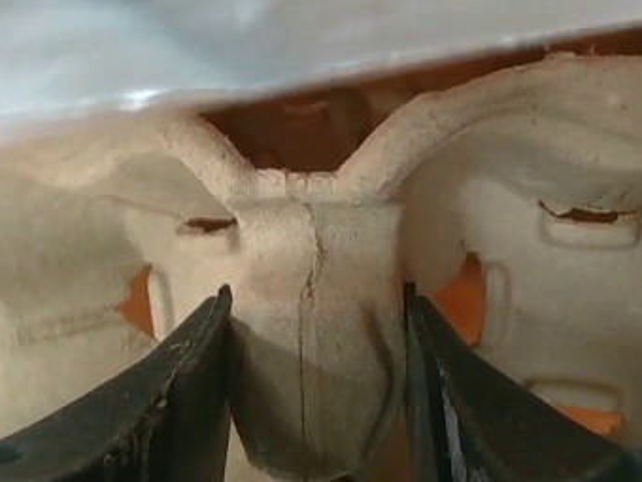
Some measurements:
From the lens, the spot at pixel [201, 159] is about 12.0 cm away.
In terms of distance to the camera, between the spot at pixel [99, 473] and the spot at pixel [446, 354] the larger belongs to the spot at pixel [446, 354].
Measured from the camera, the closer of the spot at pixel [10, 413] and the spot at pixel [189, 458] is the spot at pixel [189, 458].
Of the spot at pixel [495, 199] and the pulp cup carrier at [310, 326], the one nearer the lens is the pulp cup carrier at [310, 326].
The distance between the lens and the spot at pixel [110, 227] is 16.5 cm.
The spot at pixel [110, 227] lies at a distance from the pulp cup carrier at [310, 326] of about 6.5 cm.
